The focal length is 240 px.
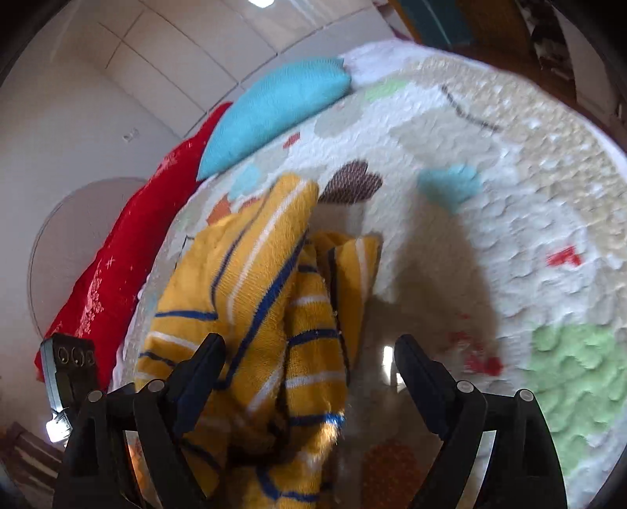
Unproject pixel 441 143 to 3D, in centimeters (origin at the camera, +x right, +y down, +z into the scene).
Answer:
(12.2, -11.7, 17.8)

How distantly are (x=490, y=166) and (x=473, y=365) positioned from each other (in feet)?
0.48

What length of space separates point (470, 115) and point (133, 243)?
0.79 m

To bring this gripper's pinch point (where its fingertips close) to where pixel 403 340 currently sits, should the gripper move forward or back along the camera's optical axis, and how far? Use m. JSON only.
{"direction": "back", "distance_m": 0.028}

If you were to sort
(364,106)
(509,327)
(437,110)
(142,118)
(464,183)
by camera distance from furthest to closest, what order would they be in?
(142,118), (364,106), (437,110), (464,183), (509,327)

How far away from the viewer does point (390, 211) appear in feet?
0.60

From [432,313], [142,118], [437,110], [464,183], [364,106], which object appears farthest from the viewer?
[142,118]

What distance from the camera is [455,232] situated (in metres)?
0.14

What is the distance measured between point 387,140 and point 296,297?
210mm

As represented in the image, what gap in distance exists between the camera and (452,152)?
6.52 inches

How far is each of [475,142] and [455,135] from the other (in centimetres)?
2.5

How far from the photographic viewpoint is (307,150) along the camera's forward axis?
13.07 inches

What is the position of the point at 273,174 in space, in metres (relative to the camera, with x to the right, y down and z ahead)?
(-0.060, -0.156, 0.374)

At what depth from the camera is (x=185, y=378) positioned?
7.5 cm

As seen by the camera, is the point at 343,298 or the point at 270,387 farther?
the point at 343,298

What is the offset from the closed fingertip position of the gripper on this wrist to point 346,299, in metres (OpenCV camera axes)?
(0.022, -0.017, 0.018)

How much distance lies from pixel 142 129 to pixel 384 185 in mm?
2415

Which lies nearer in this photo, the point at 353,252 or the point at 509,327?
the point at 509,327

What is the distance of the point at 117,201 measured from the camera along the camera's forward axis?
1285mm

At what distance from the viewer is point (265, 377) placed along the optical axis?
0.358 feet

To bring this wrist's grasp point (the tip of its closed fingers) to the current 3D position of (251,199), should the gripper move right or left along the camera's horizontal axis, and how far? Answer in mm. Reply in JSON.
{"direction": "left", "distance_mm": 96}

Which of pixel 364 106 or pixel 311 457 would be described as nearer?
pixel 311 457

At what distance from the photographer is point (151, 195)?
0.63 metres

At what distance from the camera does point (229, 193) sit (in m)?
0.45

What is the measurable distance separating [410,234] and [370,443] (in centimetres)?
14.0

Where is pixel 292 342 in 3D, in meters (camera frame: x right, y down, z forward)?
(-0.009, 0.037, 0.117)

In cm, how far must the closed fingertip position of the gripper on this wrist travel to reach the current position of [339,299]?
3.1
